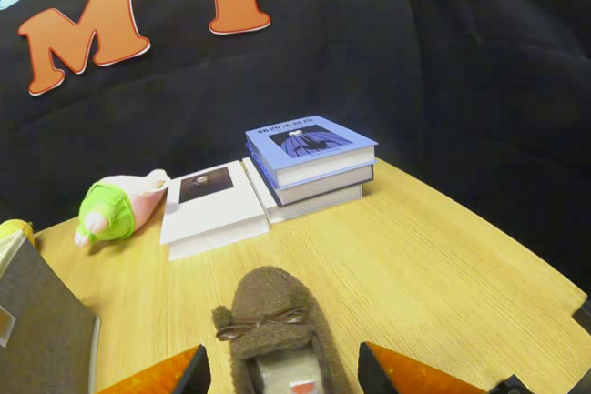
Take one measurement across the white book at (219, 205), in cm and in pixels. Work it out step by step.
True size ~ 16.0 cm
Endpoints: (162, 223), (256, 195)
Size in the image = sqrt((256 - 162)**2 + (223 - 195)**2) = 98 px
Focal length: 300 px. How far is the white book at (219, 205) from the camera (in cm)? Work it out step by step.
Distance from the camera = focal length * true size / size in the image = 300 * 16.0 / 98 = 49.0 cm
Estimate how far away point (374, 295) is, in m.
0.299
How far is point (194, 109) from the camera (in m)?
0.696
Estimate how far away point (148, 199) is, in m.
0.499
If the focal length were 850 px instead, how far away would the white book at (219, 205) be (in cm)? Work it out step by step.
Distance from the camera = focal length * true size / size in the image = 850 * 16.0 / 98 = 138.8 cm
